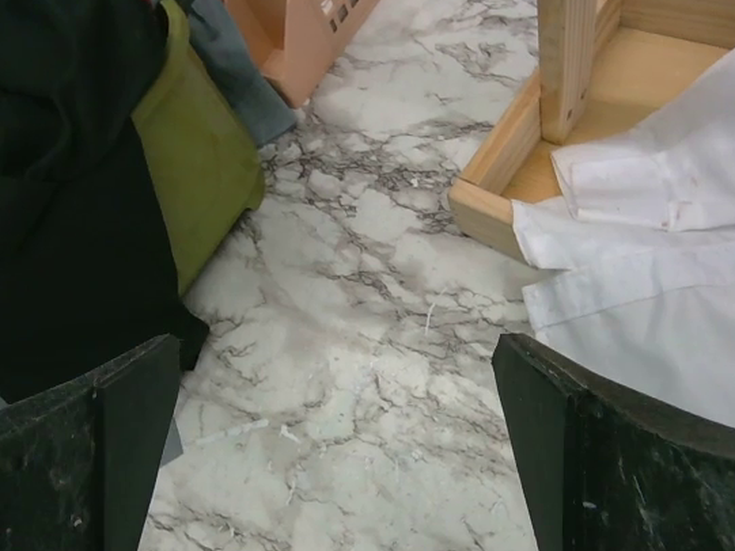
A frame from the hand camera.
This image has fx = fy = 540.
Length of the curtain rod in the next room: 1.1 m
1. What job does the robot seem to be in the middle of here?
It seems to be sorting or tidying pieces of cloth on a marbled surface.
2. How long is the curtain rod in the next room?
The curtain rod in the next room is 1.1 m long.
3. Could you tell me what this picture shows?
Two dark gripper fingers reach over a marble-patterned surface with dark, green and blue-grey cloth on the left, a wooden tray with white fabric on the right, and part of a peach plastic container at the top.
4. Please tell me whether the spot seen at (33,221) or the surface at (626,103) is farther from the camera.
The surface at (626,103).
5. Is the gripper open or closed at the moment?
Open, with nothing between the fingers
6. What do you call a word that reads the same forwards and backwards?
A palindrome
